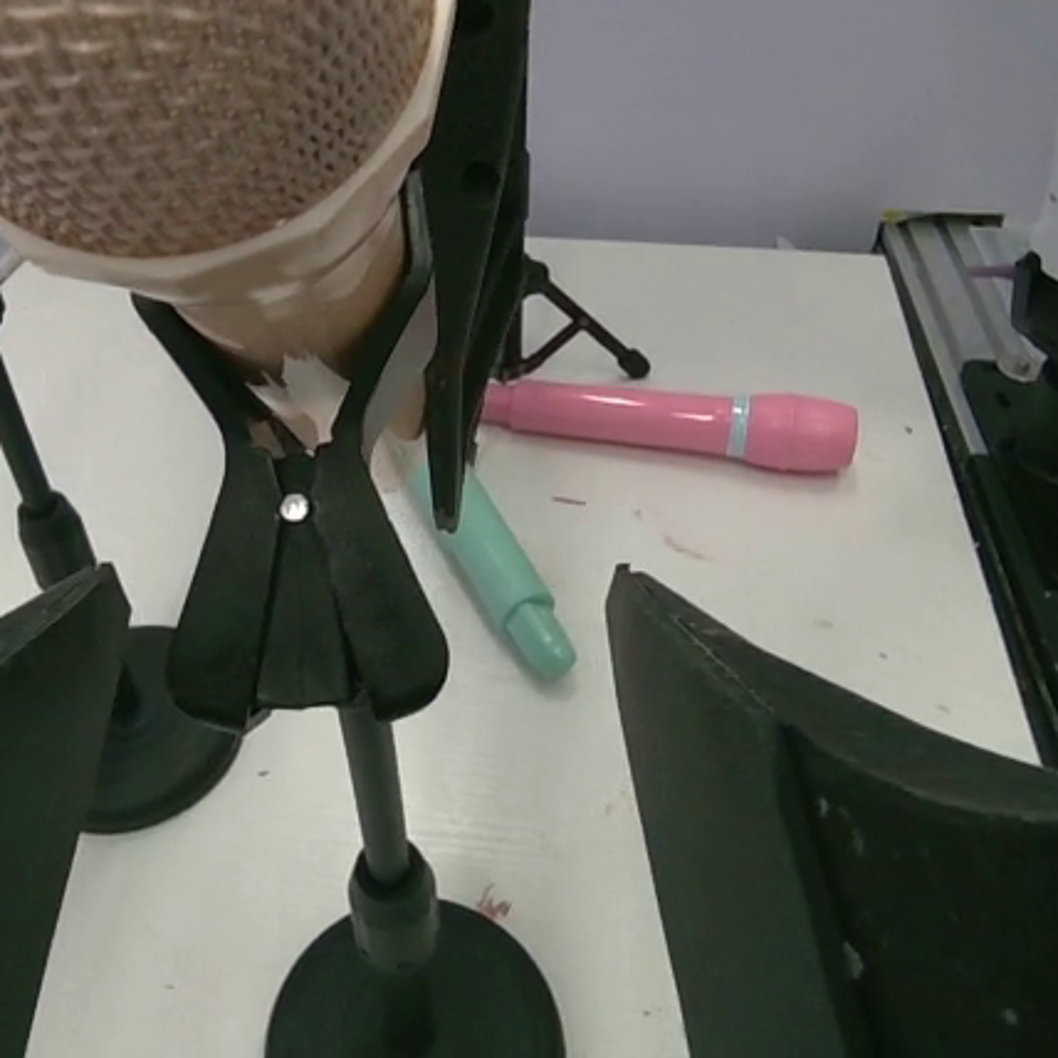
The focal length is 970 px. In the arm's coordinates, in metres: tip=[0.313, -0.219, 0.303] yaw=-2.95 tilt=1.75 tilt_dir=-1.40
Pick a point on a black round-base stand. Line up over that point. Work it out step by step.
Black round-base stand: pixel (164, 760)
Spot straight below the gripper: (363, 598)
Error right in the image: about -0.127 m
Error up in the image: about 0.154 m (measured parallel to the ground, though from here the point appears below the landing spot)
Image right, in the arm's axes = (cos(yaw), sin(yaw)) = (cos(-2.95), sin(-2.95)) = (-0.982, -0.190)
Image up, in the arm's axes = (-sin(yaw), cos(yaw)) = (0.190, -0.982)
Move = error right * image right + error up * image up = -0.127 * (-0.982, -0.190) + 0.154 * (0.190, -0.982) = (0.154, -0.127) m
Target = tip + move = (0.313, -0.219) + (0.154, -0.127) = (0.467, -0.346) m
Distance to move = sqrt(0.154^2 + (-0.127)^2) = 0.200 m
Lined up before the move (within 0.02 m)? 0.200 >= 0.02, so no
